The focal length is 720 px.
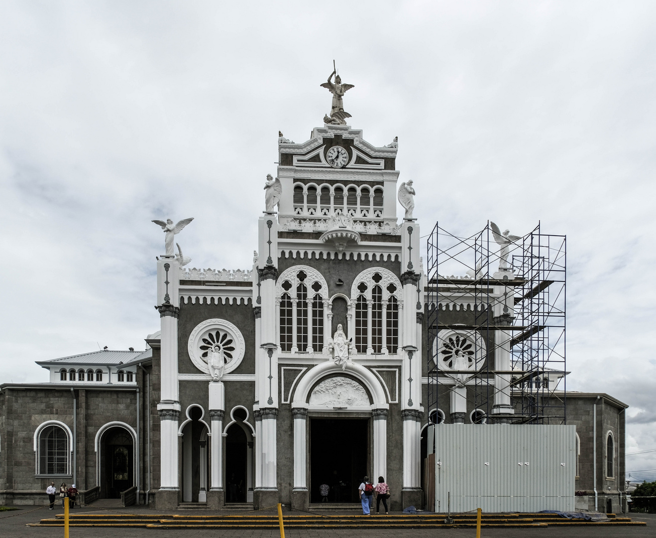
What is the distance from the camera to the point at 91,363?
2195 inches

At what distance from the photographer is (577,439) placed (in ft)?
129

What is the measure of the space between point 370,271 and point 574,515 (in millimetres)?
14425

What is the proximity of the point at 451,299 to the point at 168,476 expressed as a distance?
16.5m

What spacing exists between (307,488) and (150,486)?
9458 mm

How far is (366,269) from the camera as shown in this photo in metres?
36.2

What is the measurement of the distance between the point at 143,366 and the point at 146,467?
5718mm

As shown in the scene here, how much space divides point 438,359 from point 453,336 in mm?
1454

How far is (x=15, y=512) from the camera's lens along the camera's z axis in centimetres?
3659

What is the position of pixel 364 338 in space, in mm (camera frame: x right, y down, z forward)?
(1816, 3446, 35844)

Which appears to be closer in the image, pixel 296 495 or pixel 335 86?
pixel 296 495

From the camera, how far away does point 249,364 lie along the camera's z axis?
3588cm

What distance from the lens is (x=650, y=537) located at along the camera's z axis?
84.7ft

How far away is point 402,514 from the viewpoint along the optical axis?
31.4m

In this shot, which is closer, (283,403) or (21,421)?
(283,403)

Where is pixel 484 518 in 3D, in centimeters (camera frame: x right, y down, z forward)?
(661, 1052, 3050)

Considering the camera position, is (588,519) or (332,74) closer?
(588,519)

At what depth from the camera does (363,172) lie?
38.2 meters

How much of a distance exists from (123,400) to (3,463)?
23.7 feet

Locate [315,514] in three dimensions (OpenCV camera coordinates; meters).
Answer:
(-0.52, 10.55, 31.08)

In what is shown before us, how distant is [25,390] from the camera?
41656 mm
